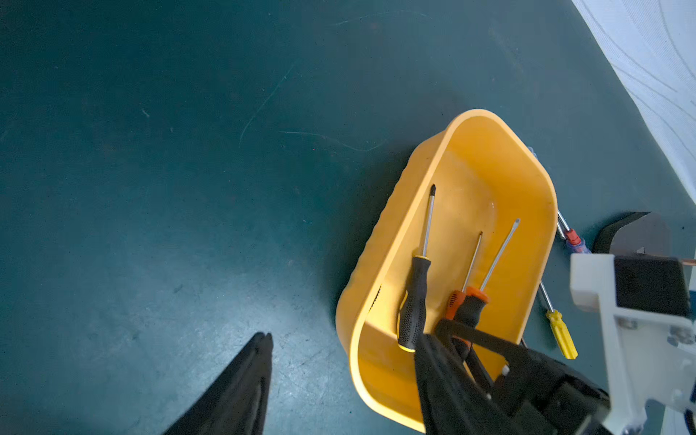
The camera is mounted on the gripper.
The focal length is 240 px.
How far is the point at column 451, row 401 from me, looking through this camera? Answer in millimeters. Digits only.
67

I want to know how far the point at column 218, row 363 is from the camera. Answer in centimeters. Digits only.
18.8

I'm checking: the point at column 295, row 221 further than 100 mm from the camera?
yep

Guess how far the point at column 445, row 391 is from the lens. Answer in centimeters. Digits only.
7.0

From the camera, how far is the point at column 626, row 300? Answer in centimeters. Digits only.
12.9

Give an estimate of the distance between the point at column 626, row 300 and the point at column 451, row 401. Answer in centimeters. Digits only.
13.5

